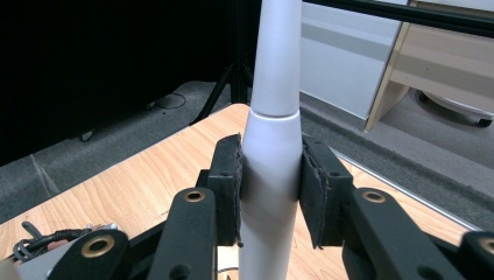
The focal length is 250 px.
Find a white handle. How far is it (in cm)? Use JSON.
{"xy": [270, 162], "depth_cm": 8.9}
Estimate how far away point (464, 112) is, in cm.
144.3
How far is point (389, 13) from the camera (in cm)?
81.5
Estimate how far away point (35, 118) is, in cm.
114.8
